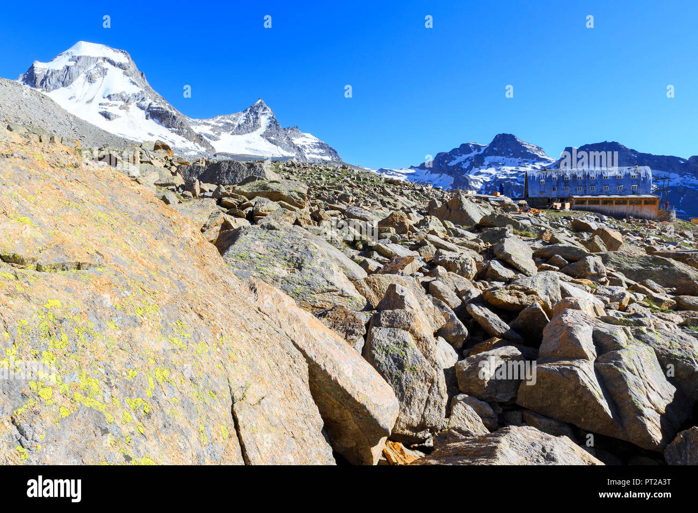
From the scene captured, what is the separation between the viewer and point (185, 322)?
11.3ft

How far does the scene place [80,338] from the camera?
8.46ft

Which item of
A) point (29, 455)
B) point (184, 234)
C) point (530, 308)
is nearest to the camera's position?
point (29, 455)

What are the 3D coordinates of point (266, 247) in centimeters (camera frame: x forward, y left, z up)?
(836, 197, 21)

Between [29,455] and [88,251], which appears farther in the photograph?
[88,251]

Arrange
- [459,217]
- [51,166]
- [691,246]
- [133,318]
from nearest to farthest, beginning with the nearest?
[133,318]
[51,166]
[459,217]
[691,246]

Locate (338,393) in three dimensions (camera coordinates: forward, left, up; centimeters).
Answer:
(445, 13, -172)

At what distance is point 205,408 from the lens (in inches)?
120

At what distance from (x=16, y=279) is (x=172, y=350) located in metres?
1.24

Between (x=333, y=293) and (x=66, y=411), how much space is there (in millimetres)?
5567

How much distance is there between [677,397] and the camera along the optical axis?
638cm

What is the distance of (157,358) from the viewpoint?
296 centimetres

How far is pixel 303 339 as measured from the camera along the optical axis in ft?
15.5

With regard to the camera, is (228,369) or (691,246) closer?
(228,369)

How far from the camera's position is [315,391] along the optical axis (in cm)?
450

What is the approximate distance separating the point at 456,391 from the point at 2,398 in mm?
6513

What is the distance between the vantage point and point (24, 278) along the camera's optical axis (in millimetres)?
2715

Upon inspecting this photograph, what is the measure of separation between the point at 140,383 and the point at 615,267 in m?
19.0

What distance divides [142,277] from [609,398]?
7274 millimetres

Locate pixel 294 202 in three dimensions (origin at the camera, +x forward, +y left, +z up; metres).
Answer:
(16.97, 2.62, 2.62)

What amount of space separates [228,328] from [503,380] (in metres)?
5.30

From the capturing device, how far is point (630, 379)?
241 inches
